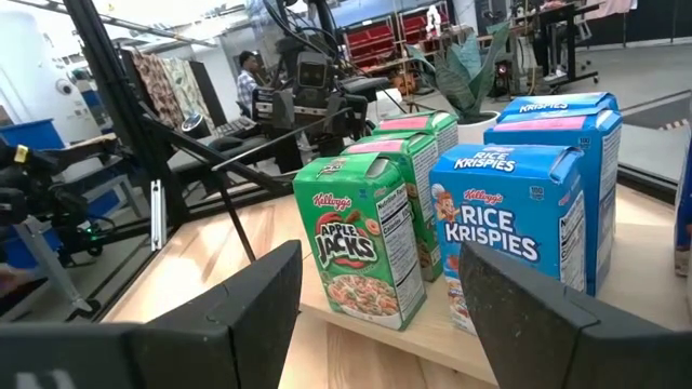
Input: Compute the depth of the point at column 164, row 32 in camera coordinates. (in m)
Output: 3.756
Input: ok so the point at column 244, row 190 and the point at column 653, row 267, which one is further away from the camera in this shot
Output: point at column 244, row 190
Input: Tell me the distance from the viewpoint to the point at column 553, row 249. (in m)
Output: 0.176
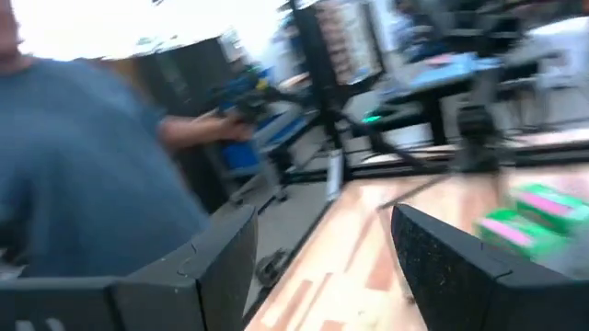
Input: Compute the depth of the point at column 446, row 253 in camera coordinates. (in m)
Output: 0.074
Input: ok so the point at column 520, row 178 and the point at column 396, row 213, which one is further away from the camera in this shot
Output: point at column 520, row 178
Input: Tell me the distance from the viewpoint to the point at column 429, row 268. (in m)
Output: 0.083
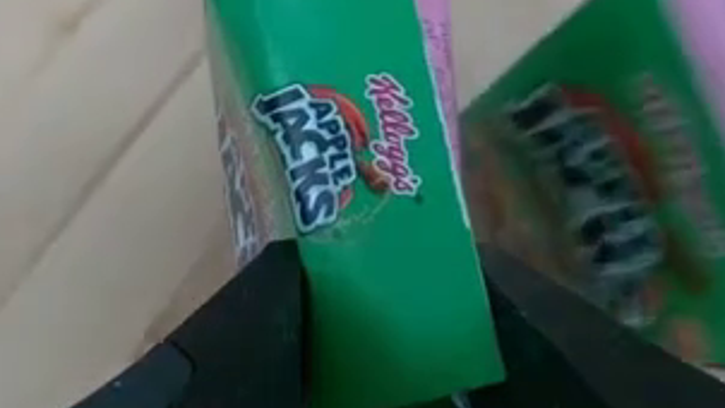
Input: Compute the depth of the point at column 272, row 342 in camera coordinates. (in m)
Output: 0.076
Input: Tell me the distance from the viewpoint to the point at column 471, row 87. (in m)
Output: 0.246
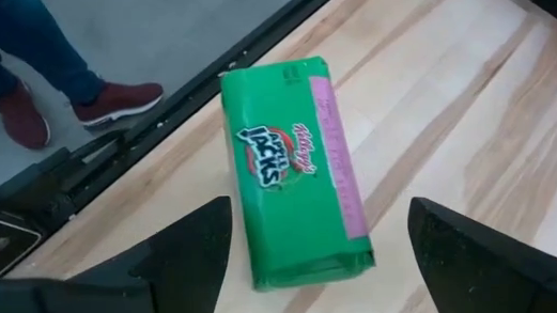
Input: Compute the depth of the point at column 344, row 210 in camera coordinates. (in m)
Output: 0.100
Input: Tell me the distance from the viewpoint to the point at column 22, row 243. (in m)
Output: 0.185
